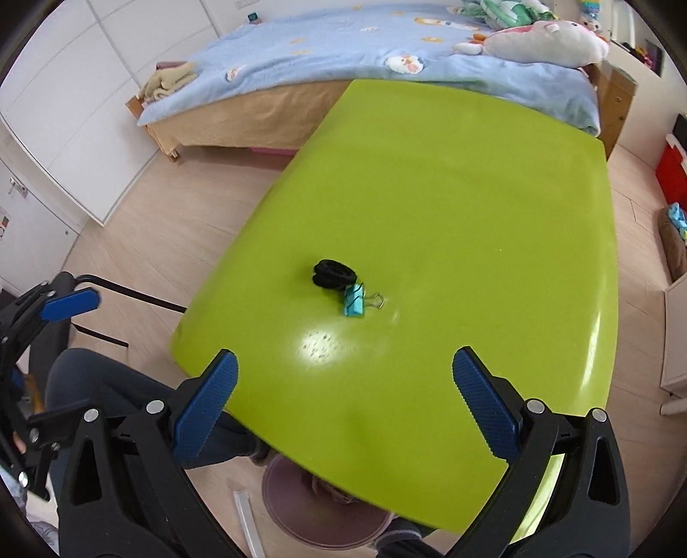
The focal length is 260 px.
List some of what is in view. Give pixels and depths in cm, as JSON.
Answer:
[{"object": "green desk", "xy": [472, 206], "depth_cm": 24.8}, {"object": "teal binder clip", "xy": [355, 301], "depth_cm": 22.0}]

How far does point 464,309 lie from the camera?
20.7cm

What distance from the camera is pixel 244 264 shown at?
0.278 meters

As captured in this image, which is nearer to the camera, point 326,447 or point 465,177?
point 326,447

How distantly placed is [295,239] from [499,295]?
0.209 meters

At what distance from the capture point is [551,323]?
0.181m

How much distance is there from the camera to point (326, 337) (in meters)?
0.223

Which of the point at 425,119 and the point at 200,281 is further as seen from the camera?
the point at 200,281

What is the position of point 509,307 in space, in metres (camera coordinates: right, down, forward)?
(0.145, 0.026, 0.197)

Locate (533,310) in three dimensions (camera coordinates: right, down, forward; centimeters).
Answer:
(16.9, 2.9, 19.0)

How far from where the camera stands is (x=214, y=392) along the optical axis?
0.084 metres

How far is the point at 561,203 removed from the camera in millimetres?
225

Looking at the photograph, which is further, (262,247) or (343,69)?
(343,69)

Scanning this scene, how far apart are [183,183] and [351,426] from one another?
4.602 ft

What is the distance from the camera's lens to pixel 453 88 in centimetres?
35.9

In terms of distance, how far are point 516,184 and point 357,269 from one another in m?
0.216

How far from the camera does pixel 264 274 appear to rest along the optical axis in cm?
26.6

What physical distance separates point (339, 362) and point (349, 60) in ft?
1.949
